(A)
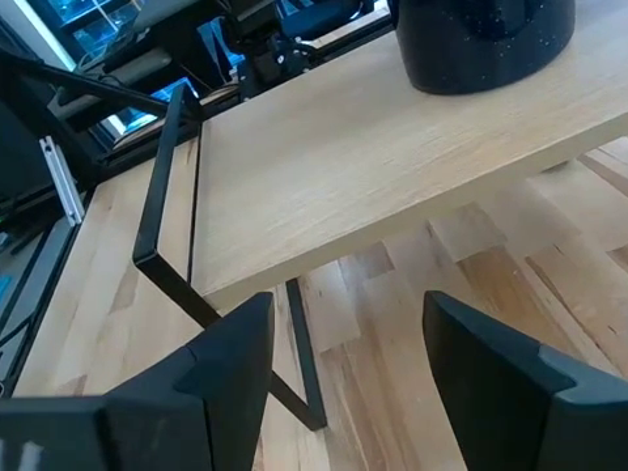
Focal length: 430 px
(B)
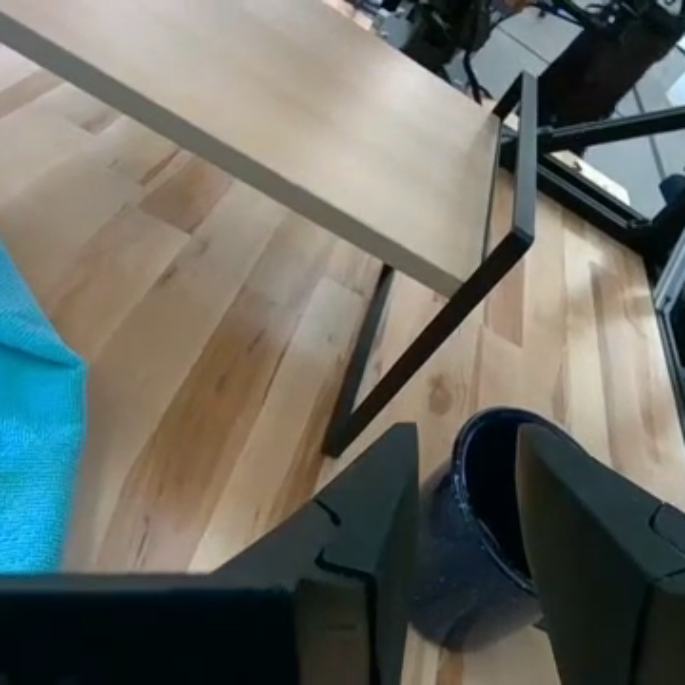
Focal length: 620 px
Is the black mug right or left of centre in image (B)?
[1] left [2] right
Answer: 2
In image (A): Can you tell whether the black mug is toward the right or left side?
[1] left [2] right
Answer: 2
